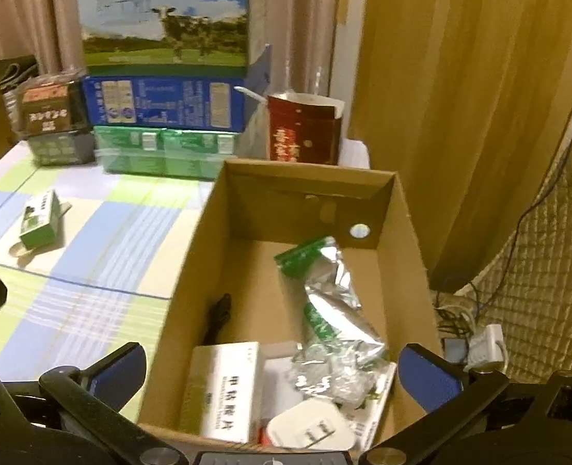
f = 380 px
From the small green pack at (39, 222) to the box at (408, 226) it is 0.497 meters.
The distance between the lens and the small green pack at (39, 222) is 0.487 meters.
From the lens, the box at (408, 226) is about 0.389 meters away.
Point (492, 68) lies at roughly 0.642 meters from the camera.
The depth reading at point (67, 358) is 0.381 meters.
